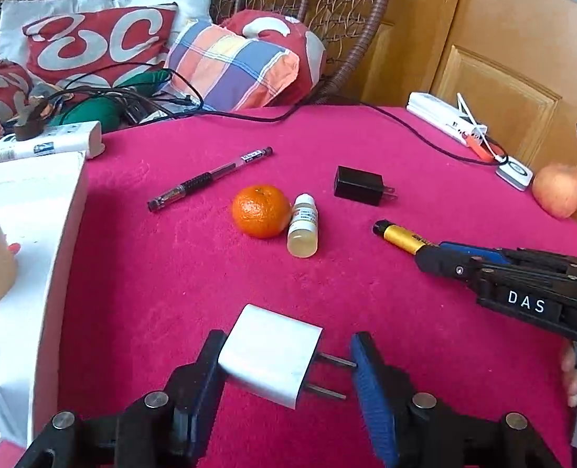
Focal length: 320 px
Q: Estimate the camera's range to pixel (168, 317). [inches] Just the number.
A: 6.6
Q: Estimate the camera's range to the pink table at (240, 444). [inches] Just the number.
A: 4.8
Q: Estimate the camera's range to the white tray at (51, 287). [inches] Just the number.
A: 4.9
Q: Estimate the camera's range to pixel (140, 98). [inches] Just the number.
A: 18.0
